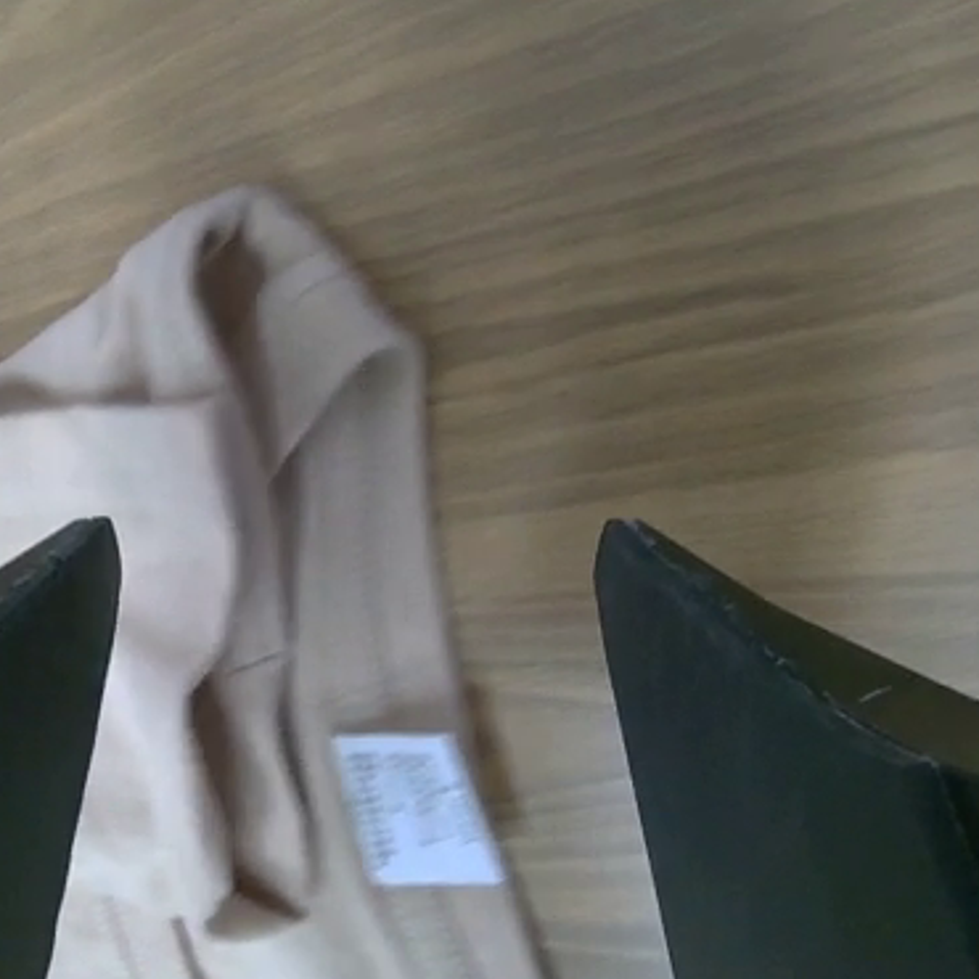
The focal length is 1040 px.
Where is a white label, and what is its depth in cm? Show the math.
Pixel: (416, 808)
Endpoints: (395, 734), (439, 884)
Span in pixels = sqrt((439 - 395)^2 + (884 - 734)^2) = 156 px
Real span ≈ 3.0 cm
Distance from the camera = focal length * real span / span in pixels = 1040 * 3.0 / 156 = 20.0 cm
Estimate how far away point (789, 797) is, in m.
0.088
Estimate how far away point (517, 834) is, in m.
0.195
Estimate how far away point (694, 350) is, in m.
0.175
